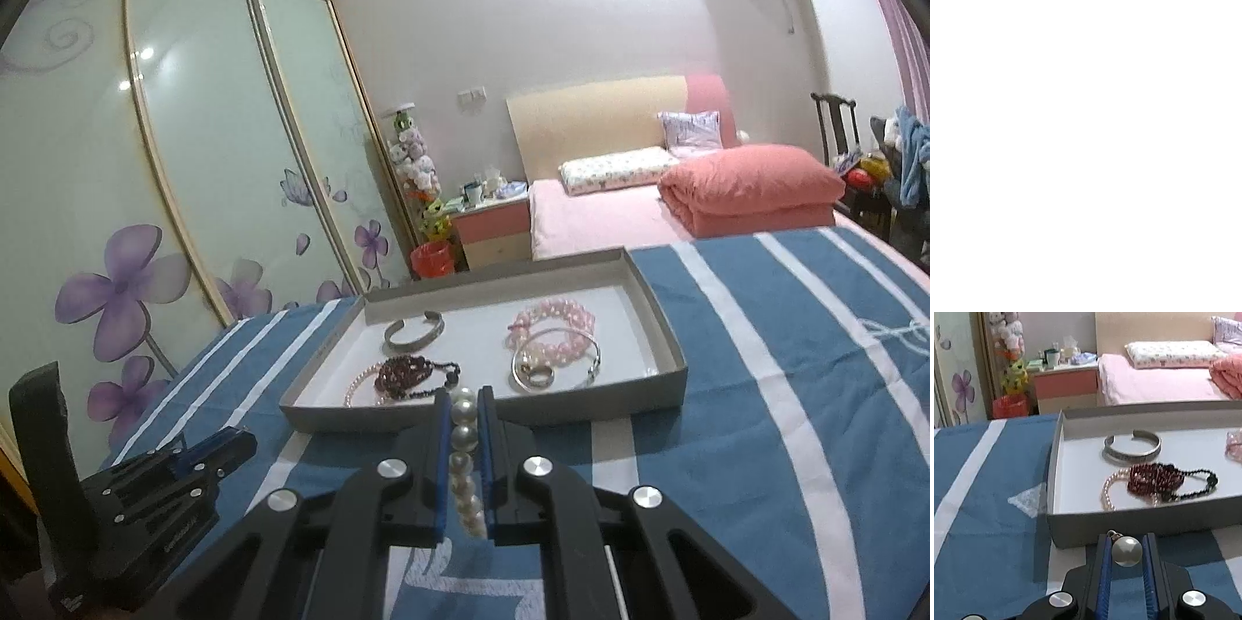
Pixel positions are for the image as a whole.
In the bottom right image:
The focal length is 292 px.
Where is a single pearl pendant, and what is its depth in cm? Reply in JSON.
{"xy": [1127, 552], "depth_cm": 11.9}
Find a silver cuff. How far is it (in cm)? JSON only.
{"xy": [1133, 448], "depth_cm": 34.0}
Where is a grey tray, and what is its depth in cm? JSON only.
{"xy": [1175, 525], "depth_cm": 21.4}
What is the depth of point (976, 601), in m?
0.17
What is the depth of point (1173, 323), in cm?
202.2
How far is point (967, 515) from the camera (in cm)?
24.6
